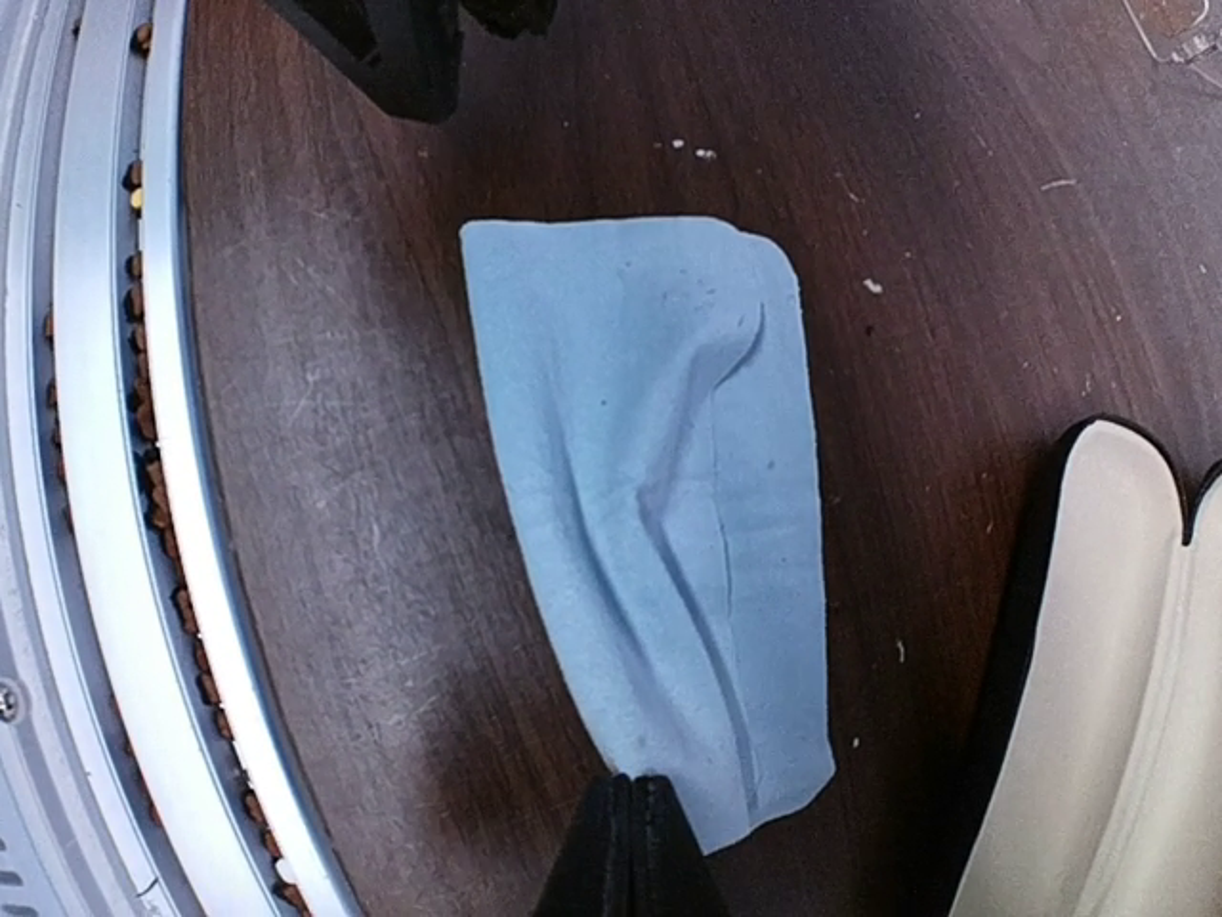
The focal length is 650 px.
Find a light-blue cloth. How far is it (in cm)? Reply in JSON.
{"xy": [642, 348], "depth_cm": 13.0}
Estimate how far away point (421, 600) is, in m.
0.12
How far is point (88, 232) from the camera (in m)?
0.12
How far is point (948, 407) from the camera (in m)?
0.14
